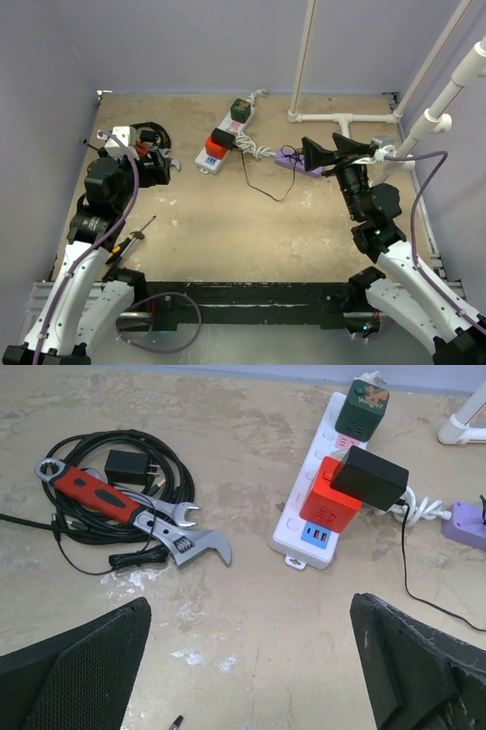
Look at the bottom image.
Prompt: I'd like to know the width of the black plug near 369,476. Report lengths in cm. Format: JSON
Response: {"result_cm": 5.1}

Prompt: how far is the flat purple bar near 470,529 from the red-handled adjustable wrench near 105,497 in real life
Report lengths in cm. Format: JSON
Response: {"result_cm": 48.6}

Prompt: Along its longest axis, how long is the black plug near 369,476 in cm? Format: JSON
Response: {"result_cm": 7.4}

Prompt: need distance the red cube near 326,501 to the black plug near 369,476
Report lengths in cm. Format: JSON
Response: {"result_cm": 5.6}

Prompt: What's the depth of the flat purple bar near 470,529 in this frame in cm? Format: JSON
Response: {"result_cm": 47.5}

